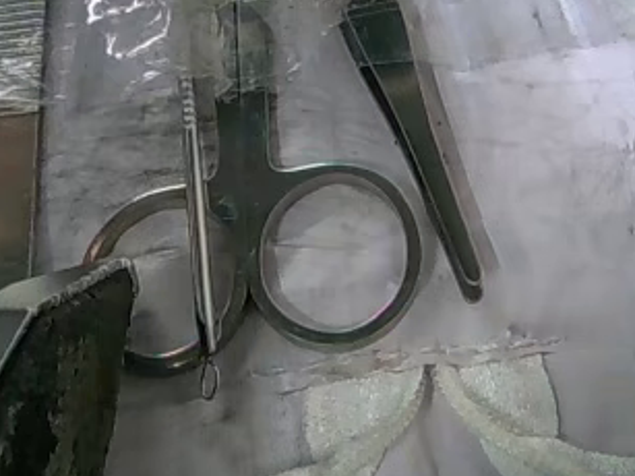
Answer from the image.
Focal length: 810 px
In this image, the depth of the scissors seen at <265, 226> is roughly 10.8 cm.
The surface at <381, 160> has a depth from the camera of 11.3 cm.
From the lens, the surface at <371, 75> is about 11.7 cm away.
